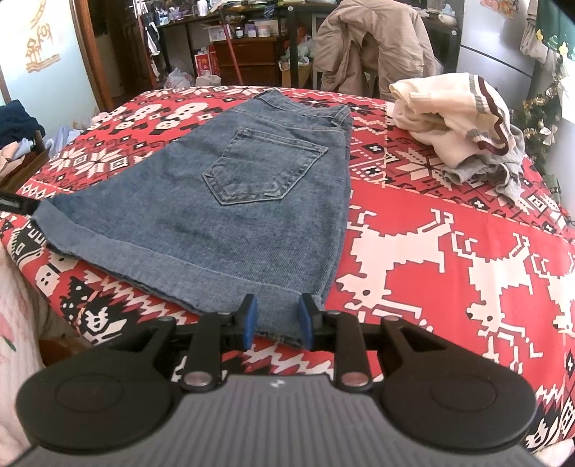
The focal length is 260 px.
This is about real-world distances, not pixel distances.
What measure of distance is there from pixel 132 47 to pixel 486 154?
2953 mm

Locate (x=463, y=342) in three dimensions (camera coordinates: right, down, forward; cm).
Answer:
(14.1, 8.0, 15.3)

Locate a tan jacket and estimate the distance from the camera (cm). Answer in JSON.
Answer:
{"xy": [373, 43], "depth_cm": 80.7}

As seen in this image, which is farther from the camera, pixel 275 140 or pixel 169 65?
pixel 169 65

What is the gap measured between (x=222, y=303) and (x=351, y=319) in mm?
96

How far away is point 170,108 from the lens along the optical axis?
19.32 inches

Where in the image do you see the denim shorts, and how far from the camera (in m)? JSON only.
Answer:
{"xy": [251, 200], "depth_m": 0.248}

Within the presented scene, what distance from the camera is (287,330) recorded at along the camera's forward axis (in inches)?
5.67

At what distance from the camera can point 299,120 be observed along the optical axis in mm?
348

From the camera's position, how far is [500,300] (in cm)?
16.9

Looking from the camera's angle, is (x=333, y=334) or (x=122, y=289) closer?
(x=333, y=334)

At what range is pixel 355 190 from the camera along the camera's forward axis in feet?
0.89

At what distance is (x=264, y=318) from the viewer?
0.489 feet

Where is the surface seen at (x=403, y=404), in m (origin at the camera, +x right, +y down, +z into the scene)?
(0.026, 0.035, 0.043)

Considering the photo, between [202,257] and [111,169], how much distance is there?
25.5 cm

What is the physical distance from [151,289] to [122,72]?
3.15 metres

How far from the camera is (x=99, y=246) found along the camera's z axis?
8.42 inches

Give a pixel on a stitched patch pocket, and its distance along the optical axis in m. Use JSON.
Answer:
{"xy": [264, 166], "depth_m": 0.279}

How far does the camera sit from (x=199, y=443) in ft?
0.12

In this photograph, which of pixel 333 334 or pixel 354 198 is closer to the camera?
pixel 333 334
